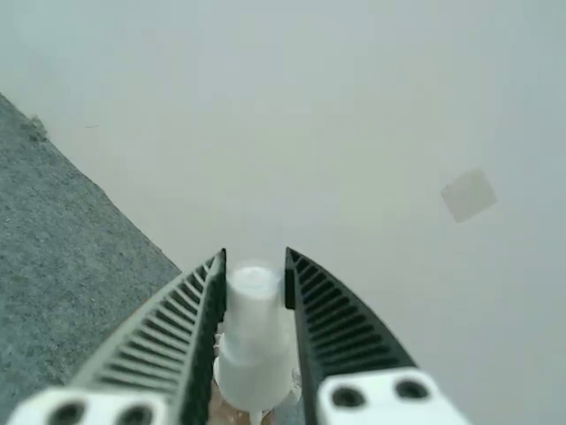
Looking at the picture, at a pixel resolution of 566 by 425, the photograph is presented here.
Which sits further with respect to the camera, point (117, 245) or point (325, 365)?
point (117, 245)

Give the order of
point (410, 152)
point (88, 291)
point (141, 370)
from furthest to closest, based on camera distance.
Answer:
point (410, 152) > point (88, 291) > point (141, 370)

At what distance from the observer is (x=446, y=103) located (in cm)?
47.2

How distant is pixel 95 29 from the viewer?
0.47 metres

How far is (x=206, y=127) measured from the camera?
19.52 inches

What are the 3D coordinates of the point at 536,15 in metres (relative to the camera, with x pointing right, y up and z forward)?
(0.286, 0.231, 0.448)

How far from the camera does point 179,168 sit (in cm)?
51.4

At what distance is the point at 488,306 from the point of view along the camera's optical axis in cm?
54.0

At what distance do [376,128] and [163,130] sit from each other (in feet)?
0.87

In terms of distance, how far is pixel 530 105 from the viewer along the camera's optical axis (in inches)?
18.45

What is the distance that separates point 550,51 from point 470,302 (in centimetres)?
32.0

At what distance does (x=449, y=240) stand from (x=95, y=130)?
47.2 centimetres

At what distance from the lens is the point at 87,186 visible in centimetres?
46.7

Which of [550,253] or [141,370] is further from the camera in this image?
[550,253]

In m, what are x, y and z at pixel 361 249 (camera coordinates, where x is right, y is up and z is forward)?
(0.105, -0.039, 0.534)

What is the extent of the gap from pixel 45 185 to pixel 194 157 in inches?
6.67

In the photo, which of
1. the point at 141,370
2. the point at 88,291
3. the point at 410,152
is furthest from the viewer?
the point at 410,152

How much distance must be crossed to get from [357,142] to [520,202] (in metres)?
0.22

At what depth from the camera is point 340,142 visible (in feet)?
1.61

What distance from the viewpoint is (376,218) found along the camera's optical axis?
51.9 cm

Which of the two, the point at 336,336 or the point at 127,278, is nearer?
the point at 336,336

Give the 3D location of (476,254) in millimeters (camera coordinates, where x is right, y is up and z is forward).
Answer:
(252, -45, 522)

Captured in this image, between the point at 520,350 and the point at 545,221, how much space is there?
186 millimetres
